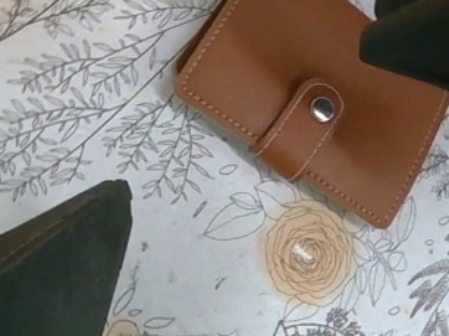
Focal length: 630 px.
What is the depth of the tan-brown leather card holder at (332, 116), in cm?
25.6
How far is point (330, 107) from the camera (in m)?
0.246
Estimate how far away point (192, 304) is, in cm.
23.0
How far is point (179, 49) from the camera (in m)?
0.246
